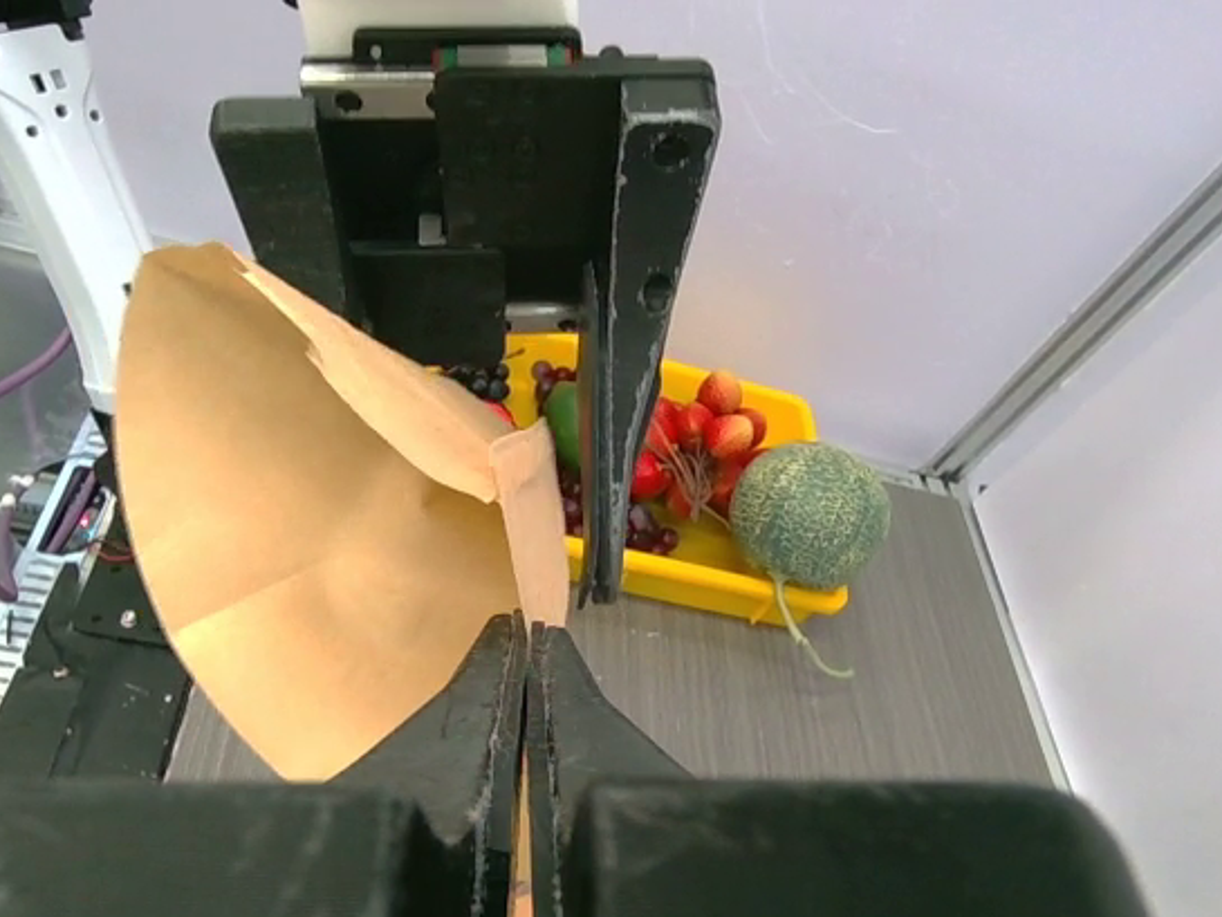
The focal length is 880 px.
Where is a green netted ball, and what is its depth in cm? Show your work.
Position in the image: (810, 505)
Edge pixels: (745, 471), (872, 555)
Span in pixels = √((872 − 745)² + (555 − 471)²) = 152 px
Actual span ≈ 11.3 cm
Distance = focal length × actual span ÷ span in pixels = 880 × 11.3 ÷ 152 = 65.4 cm
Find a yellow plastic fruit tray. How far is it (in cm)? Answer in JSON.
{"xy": [709, 577], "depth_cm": 69.4}
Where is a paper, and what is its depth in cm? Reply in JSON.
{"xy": [337, 514], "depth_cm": 17.4}
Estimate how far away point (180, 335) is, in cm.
15.5
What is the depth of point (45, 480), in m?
0.632
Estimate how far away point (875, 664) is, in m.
0.766
